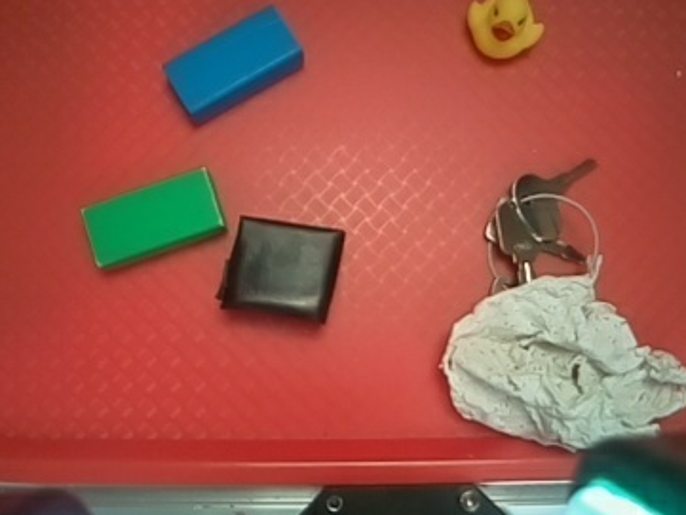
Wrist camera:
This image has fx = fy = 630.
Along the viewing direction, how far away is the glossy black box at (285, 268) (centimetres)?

27.3cm

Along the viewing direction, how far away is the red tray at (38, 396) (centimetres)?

28.2cm

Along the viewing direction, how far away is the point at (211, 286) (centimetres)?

29.1cm

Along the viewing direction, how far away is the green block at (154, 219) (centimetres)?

28.4cm

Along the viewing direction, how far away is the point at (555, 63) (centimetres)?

31.5cm

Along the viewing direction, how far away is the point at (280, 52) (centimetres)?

29.8cm

